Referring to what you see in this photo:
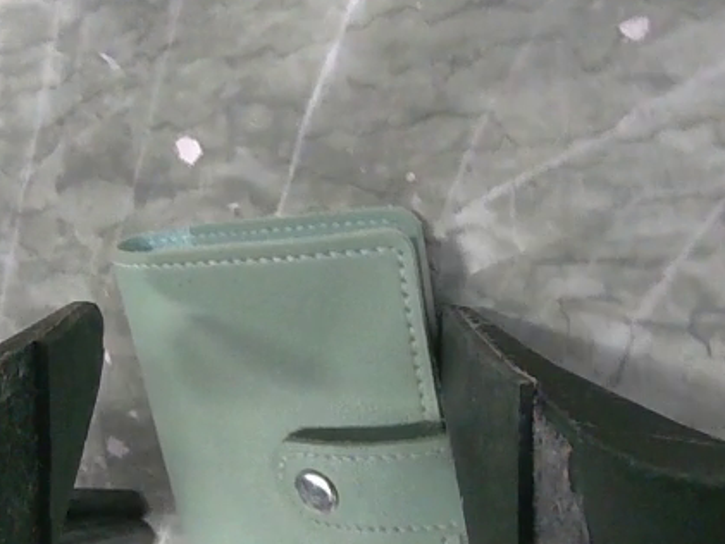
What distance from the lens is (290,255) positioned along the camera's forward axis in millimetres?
150

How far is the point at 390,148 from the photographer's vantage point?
0.493 feet

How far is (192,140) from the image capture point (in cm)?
17.0

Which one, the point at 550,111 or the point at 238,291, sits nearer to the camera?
the point at 550,111

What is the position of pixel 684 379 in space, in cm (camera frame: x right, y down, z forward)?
(5.7, 1.9, 14.0)

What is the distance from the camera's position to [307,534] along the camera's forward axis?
16.9 cm

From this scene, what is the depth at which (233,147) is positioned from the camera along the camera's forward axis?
0.166 meters

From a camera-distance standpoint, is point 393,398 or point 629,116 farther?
point 393,398

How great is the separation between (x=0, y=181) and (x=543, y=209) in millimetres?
150

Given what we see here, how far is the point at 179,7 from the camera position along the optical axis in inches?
6.34

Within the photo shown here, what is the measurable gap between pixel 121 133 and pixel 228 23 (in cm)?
4.2

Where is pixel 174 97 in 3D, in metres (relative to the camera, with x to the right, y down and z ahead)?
(-0.044, -0.041, 0.169)

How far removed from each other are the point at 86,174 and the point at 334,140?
0.241 feet

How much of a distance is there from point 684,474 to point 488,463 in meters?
0.051

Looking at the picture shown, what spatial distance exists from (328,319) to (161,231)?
0.055m

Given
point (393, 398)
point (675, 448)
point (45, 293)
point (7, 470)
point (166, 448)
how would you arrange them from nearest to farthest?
point (675, 448) → point (7, 470) → point (393, 398) → point (166, 448) → point (45, 293)

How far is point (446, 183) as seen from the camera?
5.80 inches

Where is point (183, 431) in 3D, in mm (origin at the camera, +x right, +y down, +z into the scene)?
(-42, 37, 175)

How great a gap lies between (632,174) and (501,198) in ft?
0.077

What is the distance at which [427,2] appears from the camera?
138mm

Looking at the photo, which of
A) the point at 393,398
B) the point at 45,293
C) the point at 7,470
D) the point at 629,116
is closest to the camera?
the point at 7,470

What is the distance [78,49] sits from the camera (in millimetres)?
177

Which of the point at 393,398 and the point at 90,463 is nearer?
the point at 393,398
